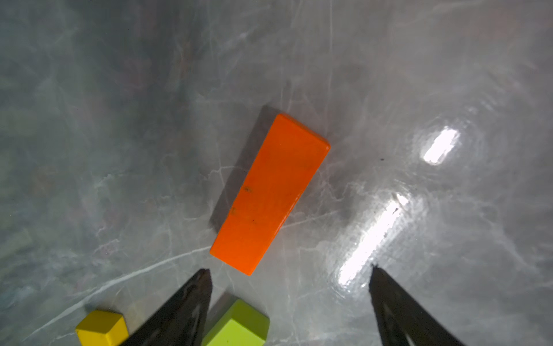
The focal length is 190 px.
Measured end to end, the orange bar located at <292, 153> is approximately 3.5 inches.
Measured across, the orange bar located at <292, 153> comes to 1.2 inches.
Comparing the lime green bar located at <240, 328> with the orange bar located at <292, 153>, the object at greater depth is the lime green bar.
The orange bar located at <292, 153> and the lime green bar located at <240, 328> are 4.8 inches apart.
